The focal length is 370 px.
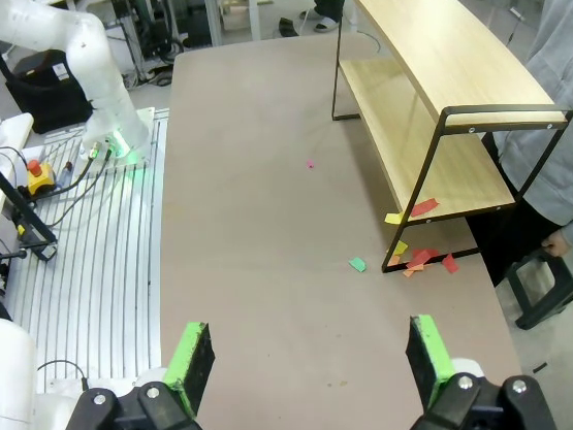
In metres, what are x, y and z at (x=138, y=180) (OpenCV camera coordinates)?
(-0.398, -0.092, 0.947)

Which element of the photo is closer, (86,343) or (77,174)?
(86,343)

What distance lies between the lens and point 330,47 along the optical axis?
1.03 metres

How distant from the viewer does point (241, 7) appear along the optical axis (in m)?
2.68

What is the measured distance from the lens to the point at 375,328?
1.901ft

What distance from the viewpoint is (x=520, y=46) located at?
8.638 ft

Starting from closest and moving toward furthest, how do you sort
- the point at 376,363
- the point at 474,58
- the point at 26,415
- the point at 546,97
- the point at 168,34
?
the point at 26,415 < the point at 546,97 < the point at 474,58 < the point at 376,363 < the point at 168,34

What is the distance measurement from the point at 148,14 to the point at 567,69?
95.81 inches

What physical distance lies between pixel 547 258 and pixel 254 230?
4.138ft

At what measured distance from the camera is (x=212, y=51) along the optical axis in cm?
103.8

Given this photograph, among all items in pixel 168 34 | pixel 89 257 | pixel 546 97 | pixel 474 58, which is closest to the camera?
pixel 546 97

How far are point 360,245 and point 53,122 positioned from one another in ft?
7.87

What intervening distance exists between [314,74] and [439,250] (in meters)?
0.57

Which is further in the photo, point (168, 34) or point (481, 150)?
point (168, 34)

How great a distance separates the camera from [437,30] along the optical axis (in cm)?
46.6

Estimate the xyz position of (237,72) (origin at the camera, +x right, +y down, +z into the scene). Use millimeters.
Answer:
(-134, -392, 967)

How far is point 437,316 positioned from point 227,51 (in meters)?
0.91

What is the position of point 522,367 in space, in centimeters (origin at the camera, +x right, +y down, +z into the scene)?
(100.1, 64.8, 125.8)

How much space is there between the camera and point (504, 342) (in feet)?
1.79

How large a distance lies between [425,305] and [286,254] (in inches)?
10.34

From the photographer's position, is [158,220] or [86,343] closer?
[86,343]

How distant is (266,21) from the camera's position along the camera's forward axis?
108.09 inches

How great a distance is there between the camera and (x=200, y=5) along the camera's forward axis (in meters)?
2.50
